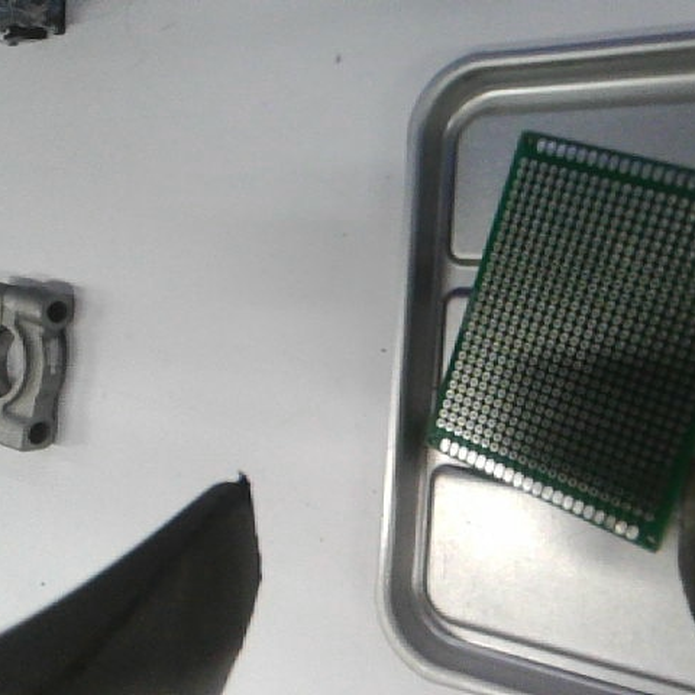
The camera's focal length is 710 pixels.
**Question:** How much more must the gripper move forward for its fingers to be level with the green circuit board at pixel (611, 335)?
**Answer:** 5.3 cm

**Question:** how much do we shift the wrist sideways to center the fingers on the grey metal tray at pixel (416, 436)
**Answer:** Left 1.3 cm

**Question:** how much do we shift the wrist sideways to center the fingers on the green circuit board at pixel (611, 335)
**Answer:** Right 3.2 cm

